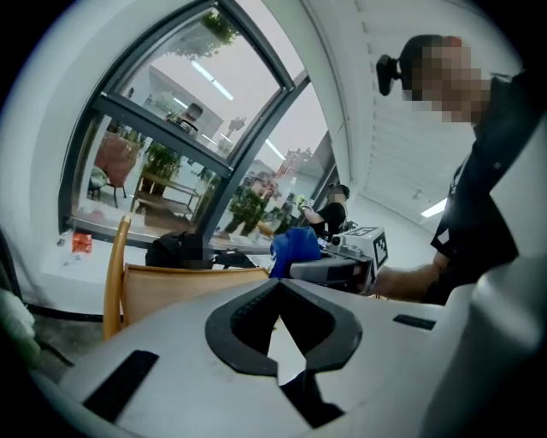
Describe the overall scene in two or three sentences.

A wide fisheye view shows a bright, white-walled room with large dark-framed windows, with plants and furniture visible through the glass. A person in dark clothing and a cap stands on the right, and a wooden-framed chair sits near the windows. Dark gripper parts and a pale surface fill the foreground.

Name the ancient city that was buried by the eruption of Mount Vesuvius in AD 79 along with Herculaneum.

Pompeii

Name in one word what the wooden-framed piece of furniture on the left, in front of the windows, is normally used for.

Sitting

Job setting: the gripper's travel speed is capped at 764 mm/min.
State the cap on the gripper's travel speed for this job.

764 mm/min

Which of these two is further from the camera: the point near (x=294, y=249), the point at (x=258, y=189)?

The point at (x=258, y=189)

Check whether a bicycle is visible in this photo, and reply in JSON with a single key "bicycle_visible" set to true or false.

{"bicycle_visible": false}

